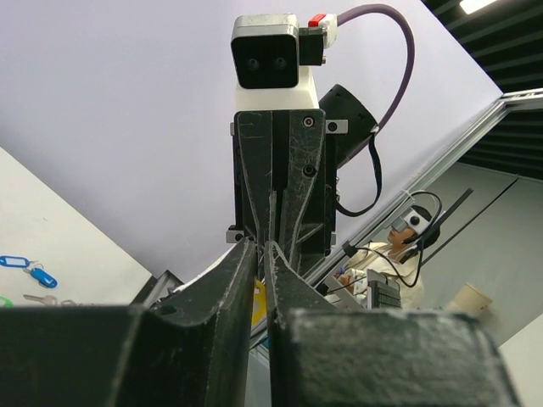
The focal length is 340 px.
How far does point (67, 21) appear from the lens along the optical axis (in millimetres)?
753

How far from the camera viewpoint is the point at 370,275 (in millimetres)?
750

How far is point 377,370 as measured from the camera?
3.0 centimetres

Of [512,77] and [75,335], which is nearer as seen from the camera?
[75,335]

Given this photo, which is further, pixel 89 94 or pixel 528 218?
pixel 528 218

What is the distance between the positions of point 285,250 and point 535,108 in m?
0.814

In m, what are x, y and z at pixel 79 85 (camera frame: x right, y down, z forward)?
(-0.453, -0.290, 0.784)

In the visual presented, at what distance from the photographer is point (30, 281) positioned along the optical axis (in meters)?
0.559

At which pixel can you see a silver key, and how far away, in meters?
(41,298), 0.551 meters

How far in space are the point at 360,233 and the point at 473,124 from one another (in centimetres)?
38.2

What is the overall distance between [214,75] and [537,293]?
310.2cm

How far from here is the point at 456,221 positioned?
12.736ft

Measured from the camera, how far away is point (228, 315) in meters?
0.072

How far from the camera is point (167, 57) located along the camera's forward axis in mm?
775

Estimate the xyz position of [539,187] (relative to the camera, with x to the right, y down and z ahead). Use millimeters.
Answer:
(2822, -204, 3451)

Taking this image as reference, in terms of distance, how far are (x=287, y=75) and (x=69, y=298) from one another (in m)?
0.583

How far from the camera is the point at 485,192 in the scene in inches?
152.39

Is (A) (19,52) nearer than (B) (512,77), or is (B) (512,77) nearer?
(A) (19,52)
